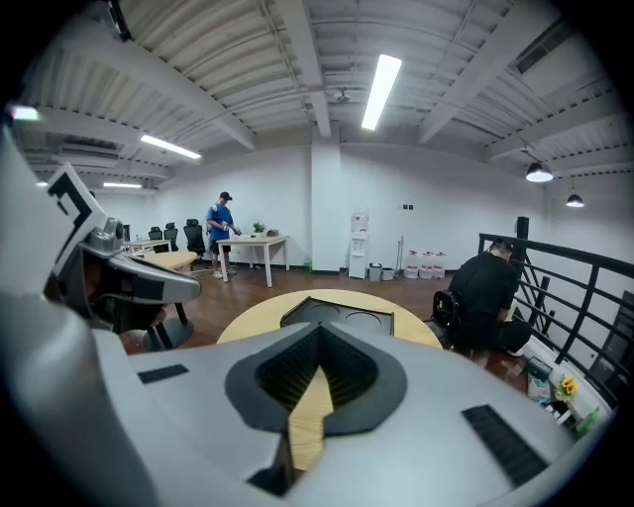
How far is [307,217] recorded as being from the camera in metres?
2.940

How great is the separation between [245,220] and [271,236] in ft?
2.656

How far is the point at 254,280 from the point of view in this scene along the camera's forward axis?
2552 mm

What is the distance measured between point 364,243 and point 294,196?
163.0cm

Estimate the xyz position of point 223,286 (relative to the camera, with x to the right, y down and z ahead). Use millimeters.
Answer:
(-1596, 624, 2241)

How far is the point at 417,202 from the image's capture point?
250.1 centimetres

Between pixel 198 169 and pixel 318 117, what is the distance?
3.410 m

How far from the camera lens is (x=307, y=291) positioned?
0.636 meters

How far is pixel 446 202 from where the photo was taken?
2.367 m

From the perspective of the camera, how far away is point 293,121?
2305 millimetres

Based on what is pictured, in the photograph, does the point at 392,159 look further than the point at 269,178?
No

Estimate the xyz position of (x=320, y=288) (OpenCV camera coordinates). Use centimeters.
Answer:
(3.8, 60.7, 228.4)

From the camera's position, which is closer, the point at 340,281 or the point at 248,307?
the point at 248,307

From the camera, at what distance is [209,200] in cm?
318.1

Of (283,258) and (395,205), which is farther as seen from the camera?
(283,258)

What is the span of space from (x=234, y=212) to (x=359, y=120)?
10.694ft

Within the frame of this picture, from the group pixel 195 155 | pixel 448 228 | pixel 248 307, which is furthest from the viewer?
pixel 448 228

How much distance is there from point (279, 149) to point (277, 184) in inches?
30.65

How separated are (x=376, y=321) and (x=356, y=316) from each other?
0.050 metres

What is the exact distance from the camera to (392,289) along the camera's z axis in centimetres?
216.7

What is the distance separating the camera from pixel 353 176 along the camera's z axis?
8.643 ft

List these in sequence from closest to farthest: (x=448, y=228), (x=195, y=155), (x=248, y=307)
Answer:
(x=248, y=307), (x=195, y=155), (x=448, y=228)

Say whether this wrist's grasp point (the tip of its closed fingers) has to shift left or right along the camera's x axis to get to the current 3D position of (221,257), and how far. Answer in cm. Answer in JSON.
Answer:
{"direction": "left", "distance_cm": 167.8}

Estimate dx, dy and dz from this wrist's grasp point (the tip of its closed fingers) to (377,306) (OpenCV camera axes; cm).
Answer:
(22.4, 15.3, 39.5)

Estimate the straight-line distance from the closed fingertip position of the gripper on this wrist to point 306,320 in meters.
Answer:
0.246

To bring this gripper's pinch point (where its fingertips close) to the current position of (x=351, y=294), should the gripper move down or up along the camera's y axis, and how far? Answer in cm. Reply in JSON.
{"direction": "down", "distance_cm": 13.4}

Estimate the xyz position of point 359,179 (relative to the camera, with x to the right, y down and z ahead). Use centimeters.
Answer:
(77.8, -132.9, 262.7)
